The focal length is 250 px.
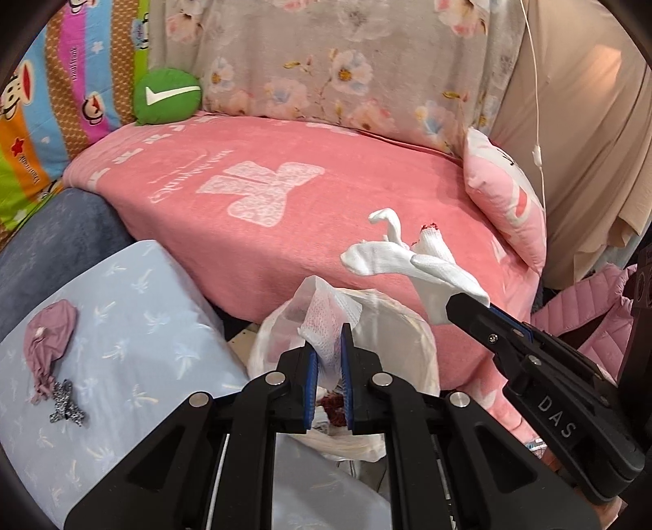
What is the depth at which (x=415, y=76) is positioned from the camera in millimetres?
617

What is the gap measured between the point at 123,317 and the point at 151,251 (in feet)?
0.504

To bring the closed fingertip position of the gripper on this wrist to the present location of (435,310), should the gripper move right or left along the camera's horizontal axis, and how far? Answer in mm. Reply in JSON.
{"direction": "right", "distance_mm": 65}

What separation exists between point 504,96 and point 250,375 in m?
0.993

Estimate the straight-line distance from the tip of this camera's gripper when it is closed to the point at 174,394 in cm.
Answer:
25.8

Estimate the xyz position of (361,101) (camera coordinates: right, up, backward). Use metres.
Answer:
(0.106, 0.588, -0.751)

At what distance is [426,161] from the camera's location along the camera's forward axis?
0.742 metres

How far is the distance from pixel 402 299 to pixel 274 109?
919mm

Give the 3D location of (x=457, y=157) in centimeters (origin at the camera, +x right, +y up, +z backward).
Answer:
(47.0, 40.9, -79.1)

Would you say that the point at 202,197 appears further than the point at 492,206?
No

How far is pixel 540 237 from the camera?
51.8 centimetres

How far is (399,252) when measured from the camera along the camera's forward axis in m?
0.127

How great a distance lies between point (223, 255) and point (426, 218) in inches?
16.59

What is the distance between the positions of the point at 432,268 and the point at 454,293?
0.024 metres

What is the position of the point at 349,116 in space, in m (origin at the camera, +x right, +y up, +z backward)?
(0.067, 0.560, -0.817)

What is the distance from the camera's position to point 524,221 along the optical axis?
0.501 meters

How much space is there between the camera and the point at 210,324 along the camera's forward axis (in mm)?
340

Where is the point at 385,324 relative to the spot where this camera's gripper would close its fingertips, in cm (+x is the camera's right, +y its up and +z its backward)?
(8.8, -5.9, -26.4)

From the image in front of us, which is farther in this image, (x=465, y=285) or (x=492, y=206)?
(x=492, y=206)

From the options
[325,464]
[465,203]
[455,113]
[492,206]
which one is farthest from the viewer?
[455,113]

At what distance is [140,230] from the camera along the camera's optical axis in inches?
19.91

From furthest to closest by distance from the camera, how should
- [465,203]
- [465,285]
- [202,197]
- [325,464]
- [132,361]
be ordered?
1. [465,203]
2. [202,197]
3. [132,361]
4. [325,464]
5. [465,285]

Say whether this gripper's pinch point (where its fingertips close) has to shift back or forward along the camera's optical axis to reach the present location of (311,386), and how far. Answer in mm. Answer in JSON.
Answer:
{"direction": "back", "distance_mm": 51}

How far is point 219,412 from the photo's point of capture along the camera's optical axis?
66 mm

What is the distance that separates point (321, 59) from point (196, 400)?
3.189 feet

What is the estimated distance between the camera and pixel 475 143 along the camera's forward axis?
0.599 m

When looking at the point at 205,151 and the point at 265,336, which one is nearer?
the point at 265,336
